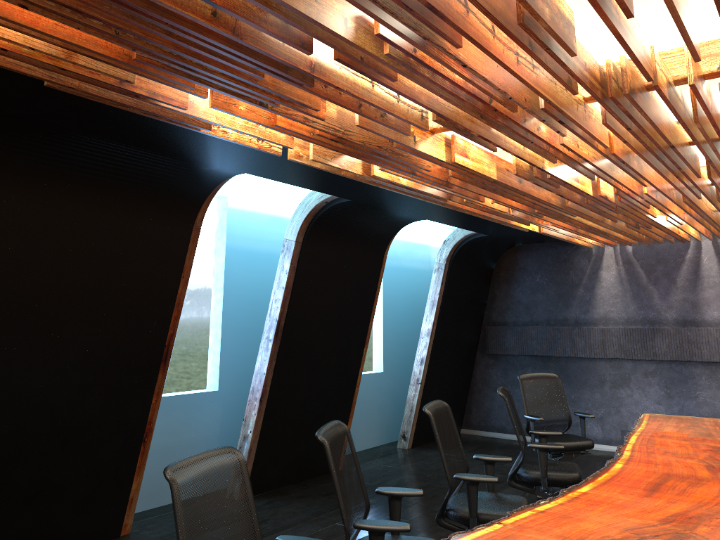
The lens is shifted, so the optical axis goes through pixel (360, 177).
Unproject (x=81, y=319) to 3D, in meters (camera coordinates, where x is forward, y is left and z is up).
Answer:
(4.77, 2.16, -1.10)

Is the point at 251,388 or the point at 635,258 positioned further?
the point at 635,258

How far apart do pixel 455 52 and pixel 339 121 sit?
127 centimetres

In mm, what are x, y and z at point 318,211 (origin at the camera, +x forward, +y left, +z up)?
(6612, 449, -362)

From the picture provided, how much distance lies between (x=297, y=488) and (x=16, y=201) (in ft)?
14.8

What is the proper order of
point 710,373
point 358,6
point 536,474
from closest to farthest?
1. point 358,6
2. point 536,474
3. point 710,373

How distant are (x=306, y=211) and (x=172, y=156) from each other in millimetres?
2125

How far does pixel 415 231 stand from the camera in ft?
35.8

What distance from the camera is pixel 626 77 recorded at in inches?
120

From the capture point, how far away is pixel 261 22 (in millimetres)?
2377

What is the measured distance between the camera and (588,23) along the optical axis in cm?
370

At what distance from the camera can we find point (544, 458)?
5.16 meters

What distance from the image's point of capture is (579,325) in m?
9.46

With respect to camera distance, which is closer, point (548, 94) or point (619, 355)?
point (548, 94)

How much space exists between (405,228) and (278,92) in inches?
308

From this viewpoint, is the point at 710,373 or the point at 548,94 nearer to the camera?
the point at 548,94

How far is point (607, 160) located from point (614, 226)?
2.90 m

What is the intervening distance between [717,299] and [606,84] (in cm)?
668

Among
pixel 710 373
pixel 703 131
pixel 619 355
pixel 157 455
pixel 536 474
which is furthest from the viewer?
pixel 619 355

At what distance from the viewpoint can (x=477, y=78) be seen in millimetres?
2931

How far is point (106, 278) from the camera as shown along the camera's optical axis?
16.1ft

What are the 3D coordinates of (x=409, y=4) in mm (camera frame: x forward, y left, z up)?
(2197, -177, 616)

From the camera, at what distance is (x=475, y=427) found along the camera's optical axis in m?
10.1
